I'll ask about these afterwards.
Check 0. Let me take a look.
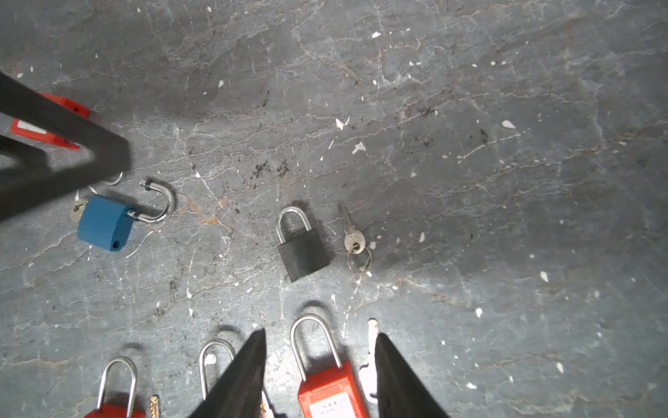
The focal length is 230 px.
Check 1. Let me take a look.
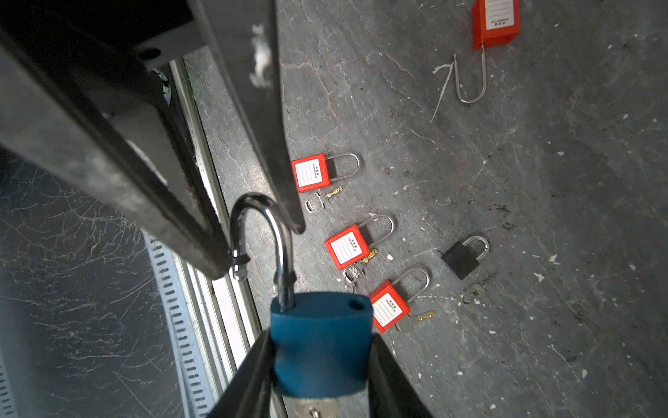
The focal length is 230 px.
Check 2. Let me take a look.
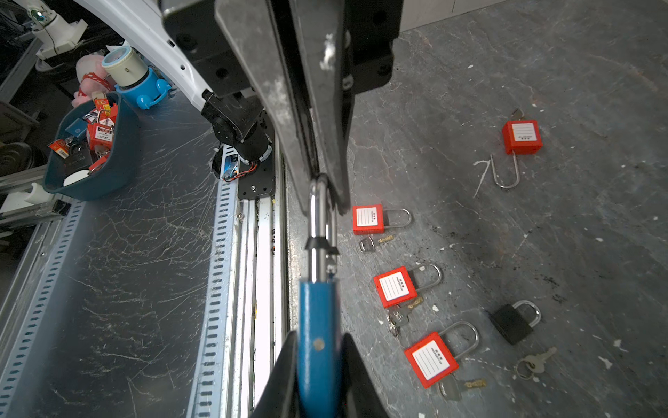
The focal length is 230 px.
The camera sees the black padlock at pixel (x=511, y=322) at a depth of 272 mm.
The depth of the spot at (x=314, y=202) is 83 mm.
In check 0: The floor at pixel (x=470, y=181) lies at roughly 176 mm from the camera.
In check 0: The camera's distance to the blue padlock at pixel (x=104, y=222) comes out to 193 mm.
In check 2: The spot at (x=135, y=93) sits 593 mm from the camera.
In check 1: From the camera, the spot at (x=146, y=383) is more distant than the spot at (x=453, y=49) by 78 mm.
